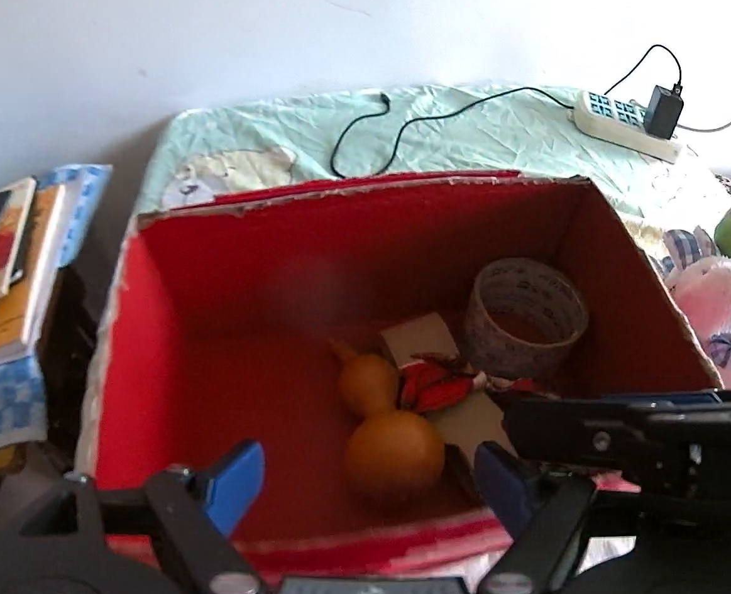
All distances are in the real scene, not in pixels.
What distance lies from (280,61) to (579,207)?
1.519ft

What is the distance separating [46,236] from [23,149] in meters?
0.27

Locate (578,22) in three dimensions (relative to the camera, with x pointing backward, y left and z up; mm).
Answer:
(-569, -317, 425)

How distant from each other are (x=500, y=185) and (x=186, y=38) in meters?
0.49

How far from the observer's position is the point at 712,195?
20.05 inches

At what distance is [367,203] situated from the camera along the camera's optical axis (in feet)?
0.91

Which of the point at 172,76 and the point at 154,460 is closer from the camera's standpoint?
the point at 154,460

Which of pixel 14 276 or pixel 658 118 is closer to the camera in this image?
pixel 14 276

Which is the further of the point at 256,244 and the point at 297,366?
the point at 297,366

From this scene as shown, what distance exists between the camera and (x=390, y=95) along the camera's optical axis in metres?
0.61

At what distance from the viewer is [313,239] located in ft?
0.95

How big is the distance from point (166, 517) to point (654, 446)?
0.10 meters

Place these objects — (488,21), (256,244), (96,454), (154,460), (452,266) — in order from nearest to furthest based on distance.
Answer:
(96,454), (154,460), (256,244), (452,266), (488,21)

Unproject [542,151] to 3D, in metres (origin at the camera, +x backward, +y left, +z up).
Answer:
(-0.538, -0.219, 0.186)

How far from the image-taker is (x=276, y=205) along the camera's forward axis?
26.6cm

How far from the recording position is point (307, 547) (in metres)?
0.14

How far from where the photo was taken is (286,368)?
338 millimetres

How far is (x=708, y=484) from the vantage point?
70 mm

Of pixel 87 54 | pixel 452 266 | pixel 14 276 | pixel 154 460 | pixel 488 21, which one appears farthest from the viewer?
pixel 488 21

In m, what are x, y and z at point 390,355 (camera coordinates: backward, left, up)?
(-0.315, -0.017, -0.039)

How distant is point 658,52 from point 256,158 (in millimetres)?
679

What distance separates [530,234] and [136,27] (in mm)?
549

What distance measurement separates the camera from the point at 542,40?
0.59 meters
